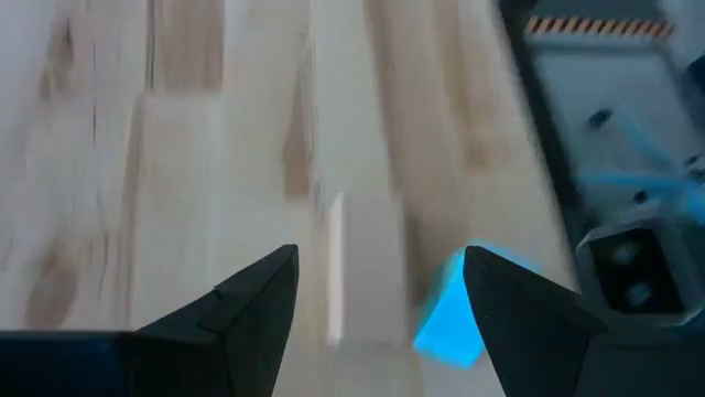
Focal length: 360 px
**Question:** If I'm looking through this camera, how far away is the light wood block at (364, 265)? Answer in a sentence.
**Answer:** As far as I can tell, the light wood block at (364, 265) is 145 millimetres from the camera.

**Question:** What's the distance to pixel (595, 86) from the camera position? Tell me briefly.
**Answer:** The depth of pixel (595, 86) is 1355 millimetres.

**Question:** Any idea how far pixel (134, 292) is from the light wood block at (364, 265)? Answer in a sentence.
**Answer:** Going straight from pixel (134, 292) to the light wood block at (364, 265) covers 100 millimetres.

